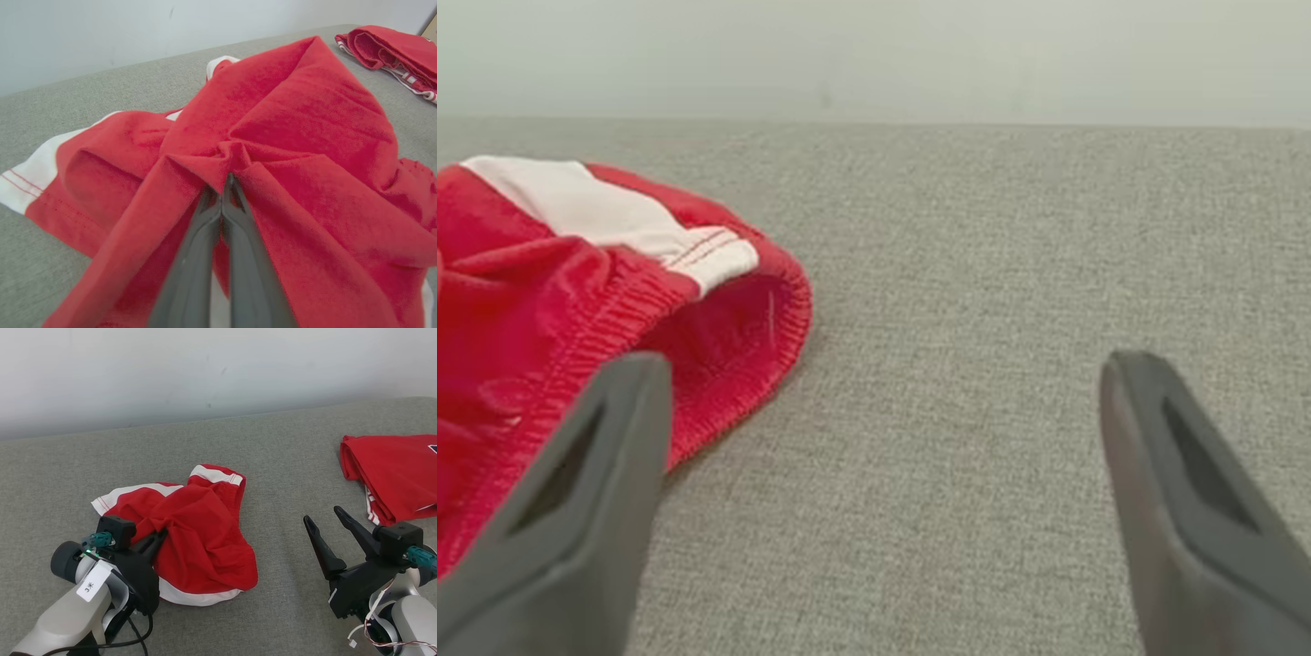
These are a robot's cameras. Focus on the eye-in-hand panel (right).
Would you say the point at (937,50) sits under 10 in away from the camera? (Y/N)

N

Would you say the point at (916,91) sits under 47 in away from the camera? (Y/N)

Y

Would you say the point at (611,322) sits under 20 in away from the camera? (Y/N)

Y

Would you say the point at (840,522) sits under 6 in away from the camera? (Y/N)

N

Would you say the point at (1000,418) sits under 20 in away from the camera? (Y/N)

Y

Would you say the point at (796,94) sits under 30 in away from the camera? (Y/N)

Y

